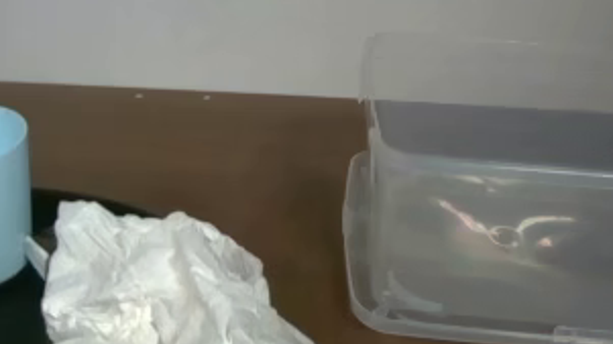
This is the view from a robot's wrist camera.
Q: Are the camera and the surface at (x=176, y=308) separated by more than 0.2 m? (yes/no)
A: Yes.
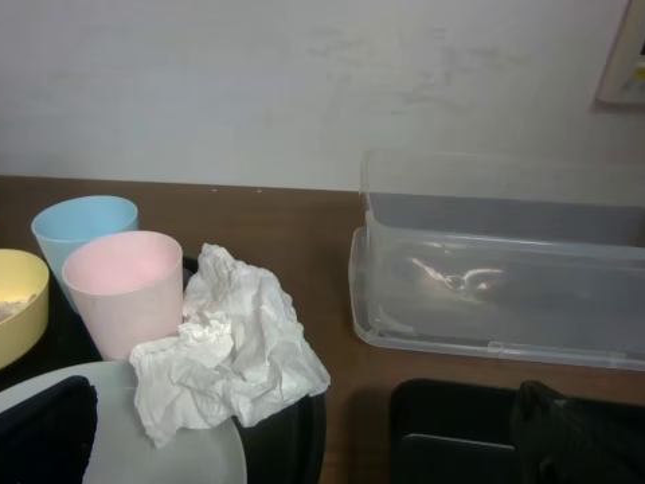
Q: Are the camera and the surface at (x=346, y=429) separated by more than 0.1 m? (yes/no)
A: Yes.
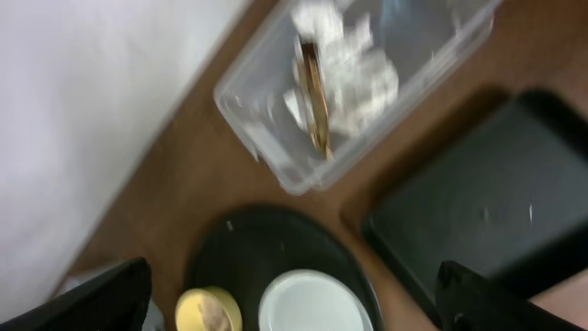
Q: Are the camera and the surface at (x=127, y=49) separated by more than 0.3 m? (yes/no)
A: Yes.
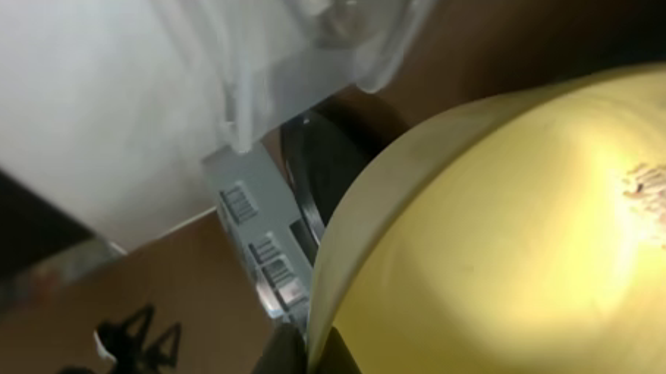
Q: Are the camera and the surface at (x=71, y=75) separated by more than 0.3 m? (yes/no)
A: Yes.
